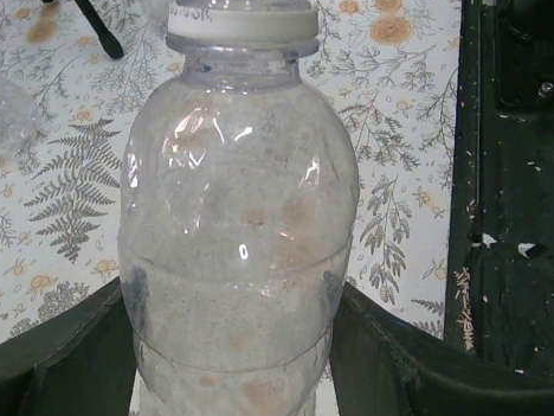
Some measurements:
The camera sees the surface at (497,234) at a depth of 14.2 in.
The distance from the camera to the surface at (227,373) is 4.1 in.
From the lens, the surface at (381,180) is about 15.4 in away.
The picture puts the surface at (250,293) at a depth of 3.8 in.
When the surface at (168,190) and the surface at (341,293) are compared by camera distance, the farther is the surface at (341,293).
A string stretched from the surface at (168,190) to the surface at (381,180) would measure 12.5 in.
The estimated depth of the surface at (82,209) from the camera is 16.1 in.
